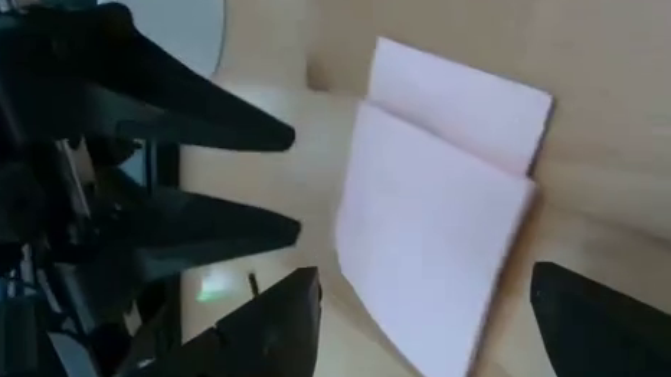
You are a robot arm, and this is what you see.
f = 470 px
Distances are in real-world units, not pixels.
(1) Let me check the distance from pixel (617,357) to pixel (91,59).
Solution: 151 millimeters.
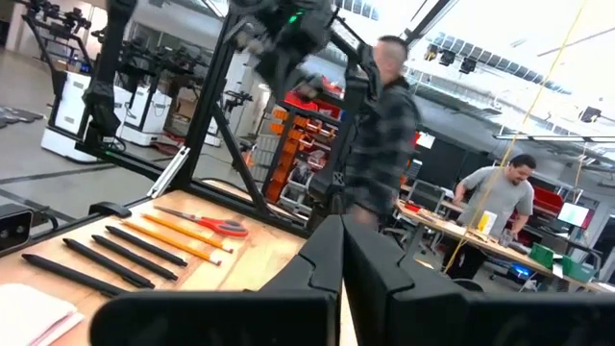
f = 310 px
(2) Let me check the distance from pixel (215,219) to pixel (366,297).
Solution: 624 millimeters.
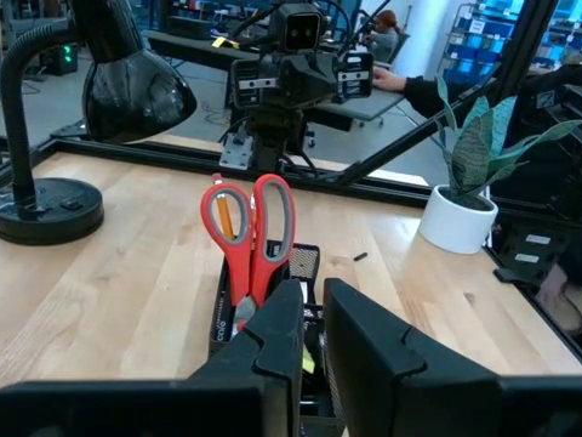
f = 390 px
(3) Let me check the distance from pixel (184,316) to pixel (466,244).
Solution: 419 millimeters.
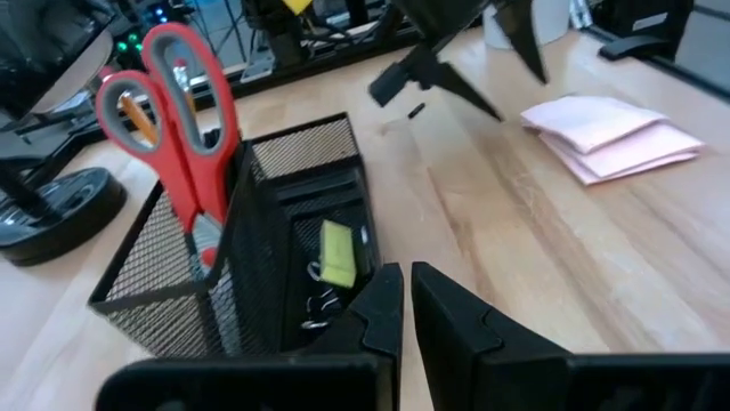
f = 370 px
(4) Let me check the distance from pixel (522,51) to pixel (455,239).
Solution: 164 millimeters.
